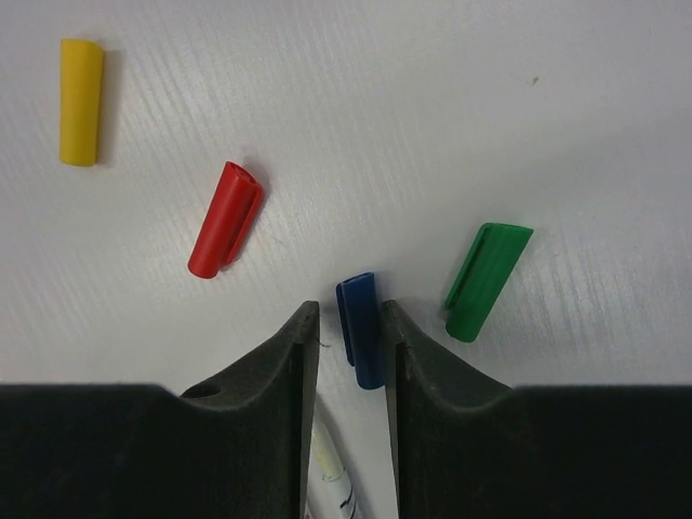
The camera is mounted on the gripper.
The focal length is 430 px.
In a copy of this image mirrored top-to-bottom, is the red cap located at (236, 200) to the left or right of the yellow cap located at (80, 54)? right
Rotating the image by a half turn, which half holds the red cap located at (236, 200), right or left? right
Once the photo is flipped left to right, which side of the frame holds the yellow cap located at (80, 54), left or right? right
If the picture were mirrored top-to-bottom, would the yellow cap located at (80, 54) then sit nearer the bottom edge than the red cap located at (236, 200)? yes
